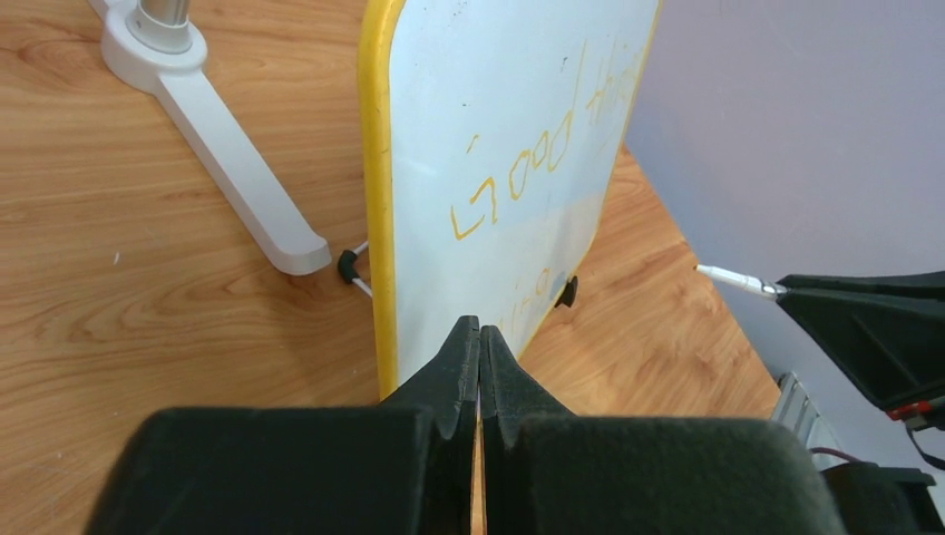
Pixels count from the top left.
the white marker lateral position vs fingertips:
0.16 meters right
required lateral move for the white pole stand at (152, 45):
Left
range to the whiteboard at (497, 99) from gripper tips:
0.08 meters
